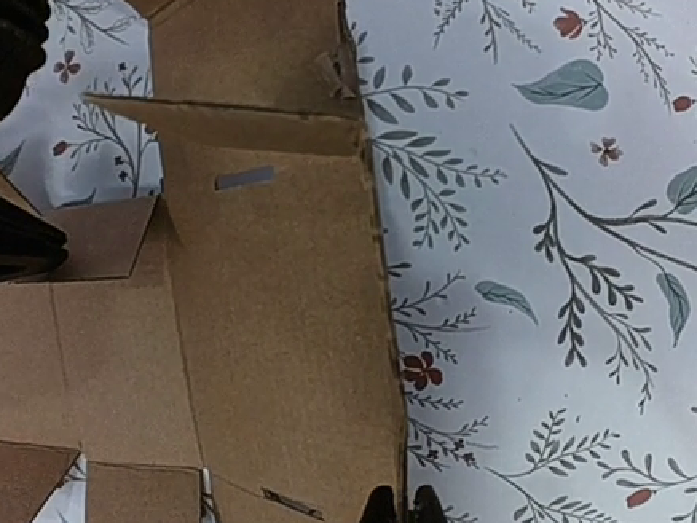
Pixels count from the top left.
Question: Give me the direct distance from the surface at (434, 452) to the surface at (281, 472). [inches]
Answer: Approximately 2.3in.

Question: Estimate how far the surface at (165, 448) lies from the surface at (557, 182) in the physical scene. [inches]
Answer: My estimate is 7.1in.

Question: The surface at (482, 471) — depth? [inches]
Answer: 7.3in.

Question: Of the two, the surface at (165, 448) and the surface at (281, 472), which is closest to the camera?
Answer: Looks like the surface at (281, 472).

